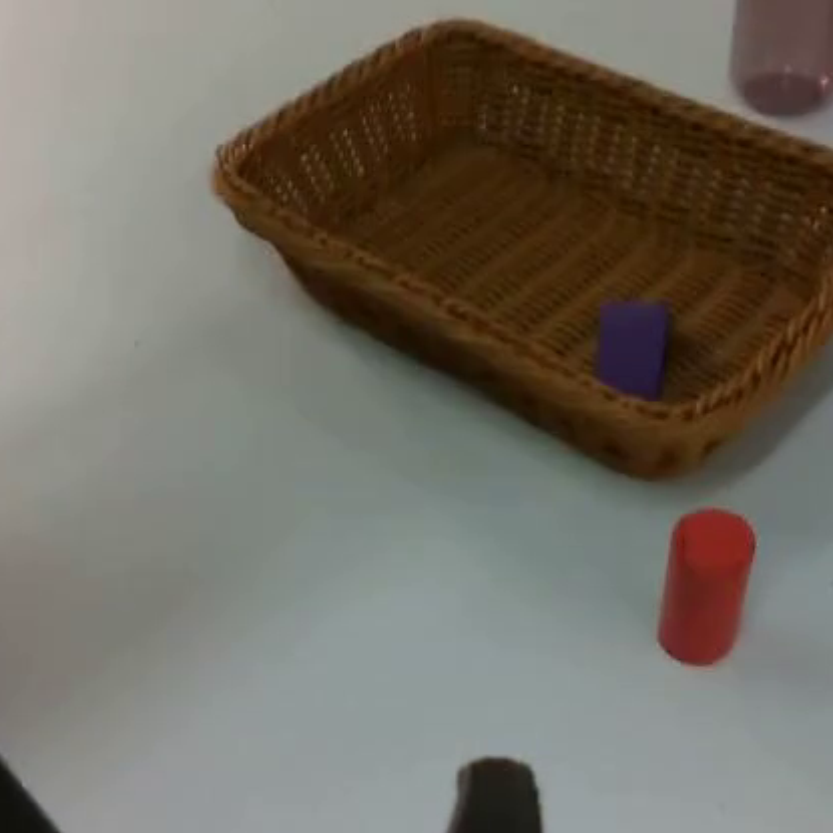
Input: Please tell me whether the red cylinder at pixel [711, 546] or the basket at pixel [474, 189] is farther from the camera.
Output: The basket
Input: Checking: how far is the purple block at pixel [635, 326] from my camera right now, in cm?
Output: 53.4 centimeters
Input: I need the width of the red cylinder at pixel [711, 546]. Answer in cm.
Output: 2.7 centimeters
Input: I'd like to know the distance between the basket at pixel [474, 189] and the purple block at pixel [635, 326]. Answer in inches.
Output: 6.7 inches
